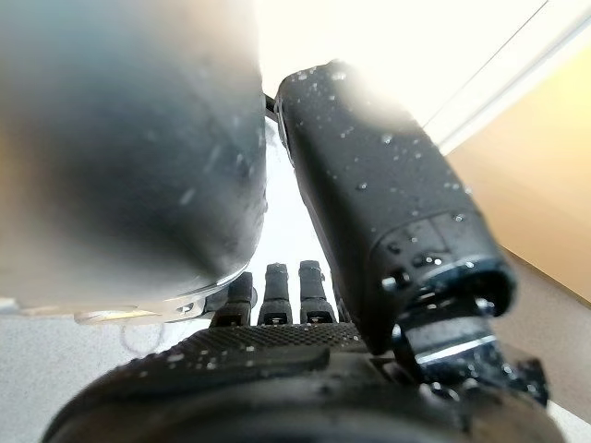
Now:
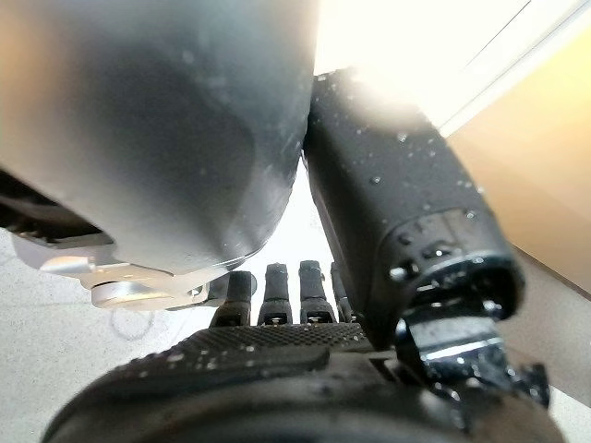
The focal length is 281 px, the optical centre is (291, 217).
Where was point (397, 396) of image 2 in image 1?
on the gripper
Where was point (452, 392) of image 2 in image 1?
on the gripper
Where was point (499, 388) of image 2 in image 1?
on the gripper
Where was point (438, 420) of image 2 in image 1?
on the gripper
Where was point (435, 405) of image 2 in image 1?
on the gripper
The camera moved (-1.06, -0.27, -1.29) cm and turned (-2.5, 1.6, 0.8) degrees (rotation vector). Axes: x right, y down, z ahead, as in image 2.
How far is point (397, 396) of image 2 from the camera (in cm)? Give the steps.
In image 1: it moves with the camera, so can't triangulate
Estimated depth ~ 4.5 cm
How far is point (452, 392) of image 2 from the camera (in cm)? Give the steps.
In image 1: it moves with the camera, so can't triangulate
Estimated depth ~ 4.5 cm
